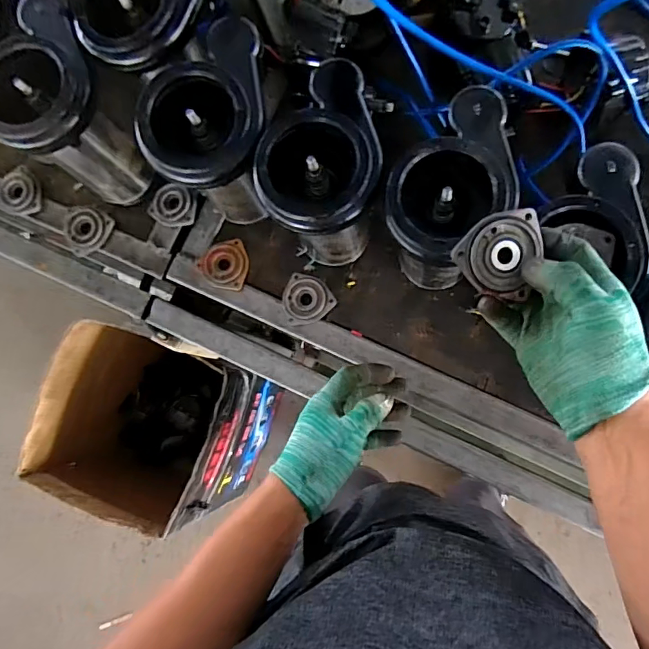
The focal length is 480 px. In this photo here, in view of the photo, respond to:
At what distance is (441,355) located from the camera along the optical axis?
0.594 m

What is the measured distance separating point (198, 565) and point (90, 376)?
0.915 metres

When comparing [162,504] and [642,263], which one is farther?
[162,504]

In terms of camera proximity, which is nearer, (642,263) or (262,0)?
(642,263)

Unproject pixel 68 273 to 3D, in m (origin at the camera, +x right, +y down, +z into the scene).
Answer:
(-0.343, -0.065, 0.699)

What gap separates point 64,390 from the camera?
110.2 cm

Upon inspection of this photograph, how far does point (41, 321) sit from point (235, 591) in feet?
5.116

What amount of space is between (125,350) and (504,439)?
1022 mm

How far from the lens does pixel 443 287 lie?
589mm

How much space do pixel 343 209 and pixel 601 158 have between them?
9.34 inches

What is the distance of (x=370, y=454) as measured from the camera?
1285 millimetres

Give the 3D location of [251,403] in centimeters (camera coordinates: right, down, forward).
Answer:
(-17.1, 19.8, 117.4)

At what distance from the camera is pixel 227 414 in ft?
3.423

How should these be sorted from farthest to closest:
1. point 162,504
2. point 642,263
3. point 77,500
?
point 162,504 → point 77,500 → point 642,263

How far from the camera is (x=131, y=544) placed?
1.444 metres

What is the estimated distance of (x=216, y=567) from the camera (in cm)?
37.2

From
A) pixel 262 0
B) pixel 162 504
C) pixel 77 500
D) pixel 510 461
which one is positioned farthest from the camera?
pixel 162 504

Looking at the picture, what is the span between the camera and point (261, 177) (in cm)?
47.5

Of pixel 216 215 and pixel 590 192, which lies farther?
pixel 216 215

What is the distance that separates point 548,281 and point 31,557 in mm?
1872

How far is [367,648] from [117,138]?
1.998 feet

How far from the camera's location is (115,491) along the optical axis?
1.247m

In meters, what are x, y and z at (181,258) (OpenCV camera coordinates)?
(-0.188, -0.085, 0.680)
